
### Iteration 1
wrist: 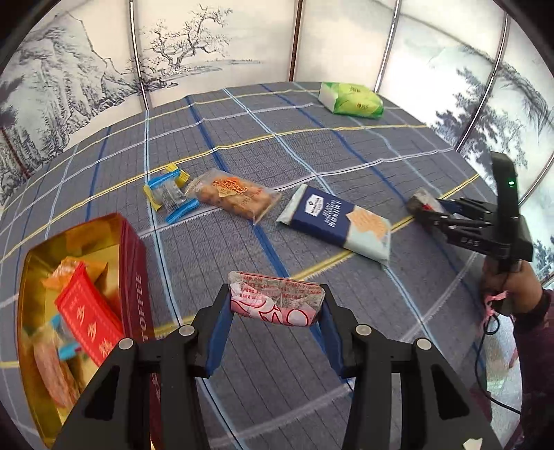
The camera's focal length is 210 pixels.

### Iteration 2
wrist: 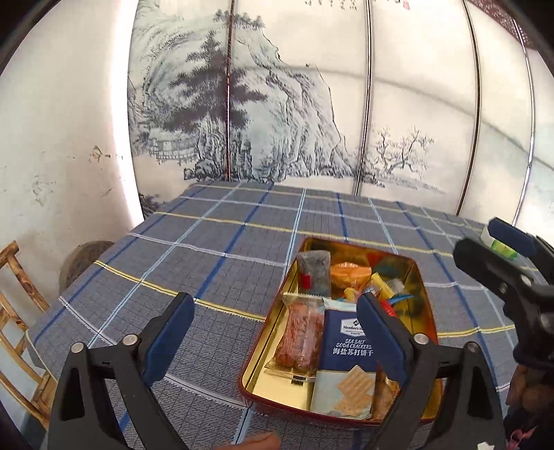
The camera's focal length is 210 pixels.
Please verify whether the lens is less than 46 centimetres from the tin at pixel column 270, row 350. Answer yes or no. yes
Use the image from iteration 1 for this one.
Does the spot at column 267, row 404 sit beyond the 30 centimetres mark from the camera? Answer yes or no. no
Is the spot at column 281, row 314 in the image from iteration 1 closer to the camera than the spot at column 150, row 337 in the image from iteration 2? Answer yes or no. no
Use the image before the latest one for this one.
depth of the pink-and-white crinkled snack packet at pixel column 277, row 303 ~11.2 centimetres
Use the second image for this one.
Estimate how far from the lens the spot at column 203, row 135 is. ~71.4 centimetres
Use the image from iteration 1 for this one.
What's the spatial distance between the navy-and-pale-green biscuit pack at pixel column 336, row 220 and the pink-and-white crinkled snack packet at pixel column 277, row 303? ~13.1 centimetres
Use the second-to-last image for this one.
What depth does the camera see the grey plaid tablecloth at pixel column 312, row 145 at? ~31.5 centimetres
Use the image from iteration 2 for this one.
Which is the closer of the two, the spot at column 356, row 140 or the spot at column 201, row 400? the spot at column 201, row 400
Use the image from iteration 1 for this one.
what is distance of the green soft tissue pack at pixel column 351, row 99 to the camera ~37.1 centimetres
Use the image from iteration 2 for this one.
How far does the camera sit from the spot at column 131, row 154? ~76.5 centimetres
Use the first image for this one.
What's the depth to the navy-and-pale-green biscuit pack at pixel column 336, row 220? ~21.4 centimetres
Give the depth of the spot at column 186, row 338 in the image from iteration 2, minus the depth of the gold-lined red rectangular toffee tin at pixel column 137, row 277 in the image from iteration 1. 5.3 centimetres
